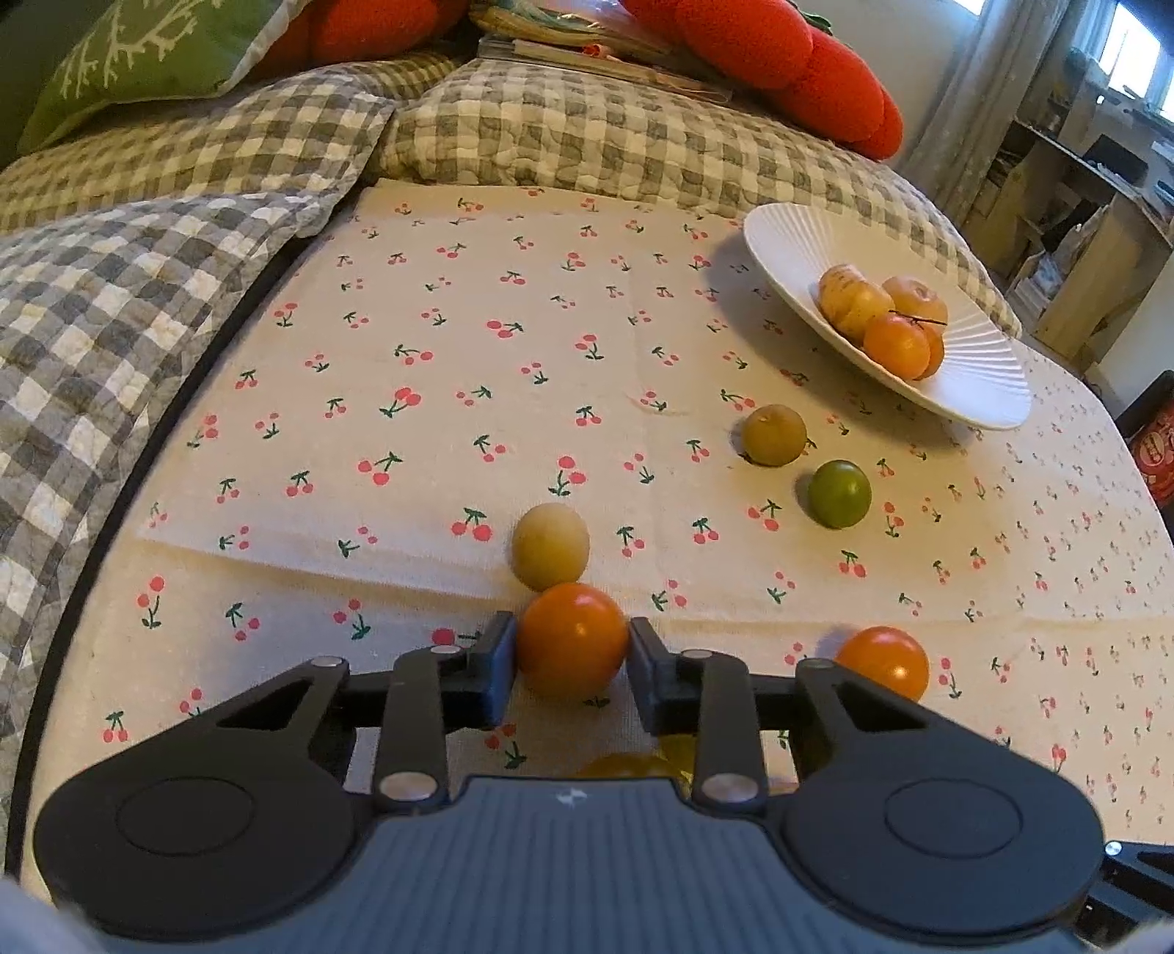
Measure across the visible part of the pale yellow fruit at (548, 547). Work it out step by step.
Real size: about 2.5 cm
Endpoints: (511, 547), (590, 547)
Apparent size = 590 - 511 = 79 px
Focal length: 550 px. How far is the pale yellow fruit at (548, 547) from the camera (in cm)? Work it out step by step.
Distance = focal length * real size / apparent size = 550 * 2.5 / 79 = 17.4 cm
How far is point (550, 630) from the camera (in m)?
0.136
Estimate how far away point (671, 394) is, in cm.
24.5
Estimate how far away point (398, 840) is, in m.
0.051
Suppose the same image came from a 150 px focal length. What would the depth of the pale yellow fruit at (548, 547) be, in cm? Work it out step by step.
Distance = focal length * real size / apparent size = 150 * 2.5 / 79 = 4.7 cm
